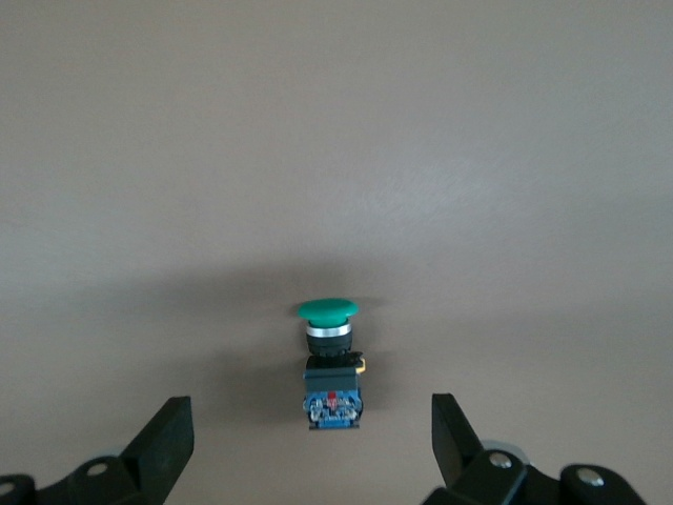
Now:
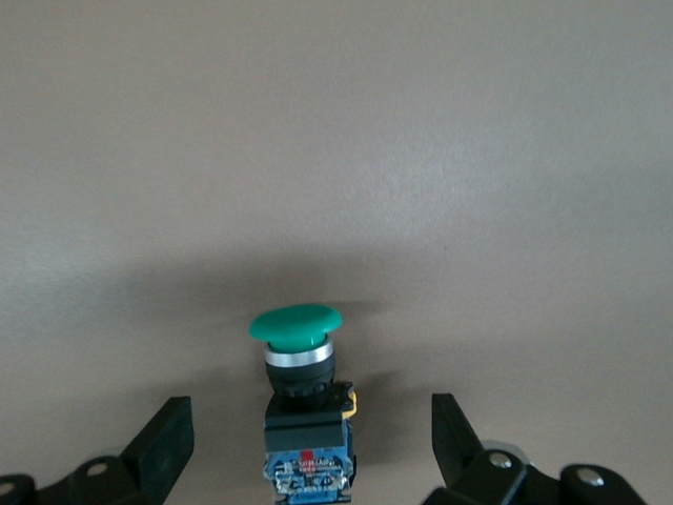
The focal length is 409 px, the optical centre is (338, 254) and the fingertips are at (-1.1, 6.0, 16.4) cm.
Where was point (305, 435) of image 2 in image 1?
[331, 382]
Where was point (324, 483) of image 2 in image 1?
[342, 414]
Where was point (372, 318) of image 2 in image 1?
[378, 309]
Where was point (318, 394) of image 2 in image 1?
[340, 356]
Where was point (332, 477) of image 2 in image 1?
[348, 410]
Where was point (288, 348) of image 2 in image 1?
[322, 325]
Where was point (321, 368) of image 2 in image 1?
[343, 339]
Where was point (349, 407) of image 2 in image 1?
[360, 366]
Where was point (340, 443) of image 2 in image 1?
[353, 388]
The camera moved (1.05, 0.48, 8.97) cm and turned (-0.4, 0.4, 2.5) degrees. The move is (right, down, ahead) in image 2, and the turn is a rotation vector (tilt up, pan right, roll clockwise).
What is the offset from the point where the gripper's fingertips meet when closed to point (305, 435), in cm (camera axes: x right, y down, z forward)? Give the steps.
In image 1: (331, 382)
Lens distortion: small
Corrected for the turn = (331, 382) rotated by (0.4, -0.4, -2.5) degrees = (334, 379)
Disparity in y = 379 - 435 = -56 px
Pixels from centre = 379 - 254 = 125 px
Depth = (focal length * move down - pixels from centre * move ahead) / disparity = (409 * 0.48 - 125 * 8.97) / (-56) = (196.32 - 1121.25) / (-56) = -924.93 / (-56) = 16.5 cm
Right of the camera = (x - centre x) * depth / focal length = (305 - 338) * 16.5 / 409 = -1.3 cm
Down from the camera = (y - centre y) * depth / focal length = (435 - 254) * 16.5 / 409 = 7.3 cm
Offset = (right, down, depth) - fingertips = (-1.3, 7.3, 16.5) - (-1.1, 6.0, 16.4) = (-0.2, 1.3, 0.1) cm
Would the fingertips close on that exact spot? maybe
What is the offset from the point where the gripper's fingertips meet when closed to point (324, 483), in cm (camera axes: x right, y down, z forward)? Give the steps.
In image 1: (342, 414)
Lens distortion: small
Corrected for the turn = (342, 414) rotated by (0.4, -0.4, -2.5) degrees = (346, 410)
Disparity in y = 410 - 483 = -73 px
Pixels from centre = 410 - 254 = 156 px
Depth = (focal length * move down - pixels from centre * move ahead) / disparity = (409 * 0.48 - 156 * 8.97) / (-73) = (196.32 - 1399.32) / (-73) = -1203 / (-73) = 16.5 cm
Right of the camera = (x - centre x) * depth / focal length = (324 - 338) * 16.5 / 409 = -0.6 cm
Down from the camera = (y - centre y) * depth / focal length = (483 - 254) * 16.5 / 409 = 9.2 cm
Offset = (right, down, depth) - fingertips = (-0.6, 9.2, 16.5) - (-1.1, 6.0, 16.4) = (0.5, 3.2, 0.1) cm
Would the fingertips close on that exact spot? no
